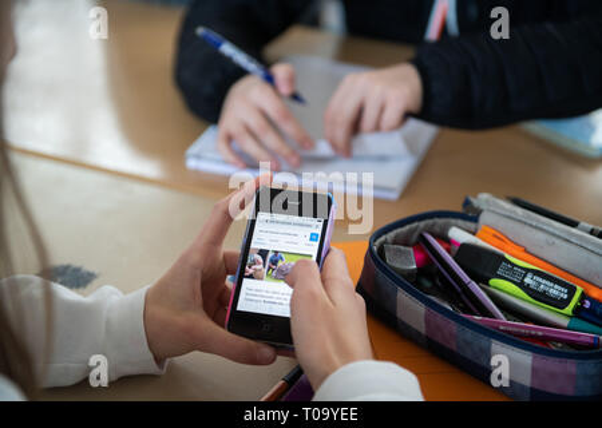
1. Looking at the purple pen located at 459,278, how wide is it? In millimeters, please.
12 mm
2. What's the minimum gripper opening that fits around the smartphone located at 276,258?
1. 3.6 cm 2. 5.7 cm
2. 5.7 cm
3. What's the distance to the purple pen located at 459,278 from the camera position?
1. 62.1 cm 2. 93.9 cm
1. 62.1 cm
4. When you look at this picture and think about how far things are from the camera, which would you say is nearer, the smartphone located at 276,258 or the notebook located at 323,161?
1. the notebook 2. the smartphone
2. the smartphone
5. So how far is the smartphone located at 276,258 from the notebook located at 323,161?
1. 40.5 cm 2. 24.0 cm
2. 24.0 cm
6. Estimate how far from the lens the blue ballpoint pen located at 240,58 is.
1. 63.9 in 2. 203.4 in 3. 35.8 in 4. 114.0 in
3. 35.8 in
